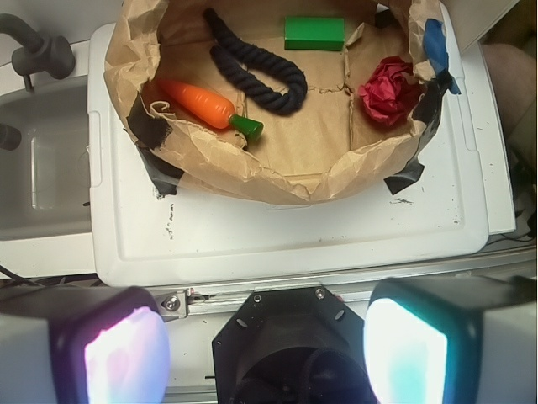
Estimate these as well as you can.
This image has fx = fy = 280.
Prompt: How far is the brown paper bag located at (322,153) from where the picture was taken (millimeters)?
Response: Close to 281 millimeters.

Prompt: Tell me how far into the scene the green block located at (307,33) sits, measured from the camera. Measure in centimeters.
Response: Approximately 28.5 centimeters.

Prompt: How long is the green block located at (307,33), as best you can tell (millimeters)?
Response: around 62 millimeters

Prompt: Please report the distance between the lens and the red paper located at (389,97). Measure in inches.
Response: Approximately 9.6 inches.

